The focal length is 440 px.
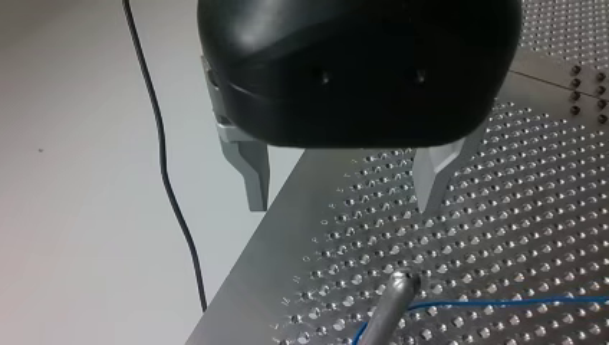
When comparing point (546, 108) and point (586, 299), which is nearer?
point (586, 299)

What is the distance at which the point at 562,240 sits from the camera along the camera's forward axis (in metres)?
0.387

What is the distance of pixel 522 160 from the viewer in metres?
0.448

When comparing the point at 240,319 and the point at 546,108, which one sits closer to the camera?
the point at 240,319

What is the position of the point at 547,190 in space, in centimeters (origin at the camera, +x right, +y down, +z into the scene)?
(23.1, 0.4, 42.4)

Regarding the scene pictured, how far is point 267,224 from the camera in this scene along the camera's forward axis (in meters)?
0.370

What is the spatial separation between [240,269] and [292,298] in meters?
0.047

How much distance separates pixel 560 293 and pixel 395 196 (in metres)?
0.154

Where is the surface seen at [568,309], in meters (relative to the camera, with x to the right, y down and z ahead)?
(0.203, 0.097, 0.345)

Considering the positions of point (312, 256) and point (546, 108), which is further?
point (546, 108)

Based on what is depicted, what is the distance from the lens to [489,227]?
0.389 metres

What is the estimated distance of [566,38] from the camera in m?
0.614

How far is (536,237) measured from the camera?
0.390 meters

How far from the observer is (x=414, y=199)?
15.84 inches

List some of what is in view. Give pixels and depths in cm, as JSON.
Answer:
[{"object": "post", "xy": [394, 295], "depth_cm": 17.5}]

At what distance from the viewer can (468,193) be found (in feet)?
1.356

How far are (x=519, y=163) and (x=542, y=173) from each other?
0.023 meters

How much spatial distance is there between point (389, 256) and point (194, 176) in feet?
0.793
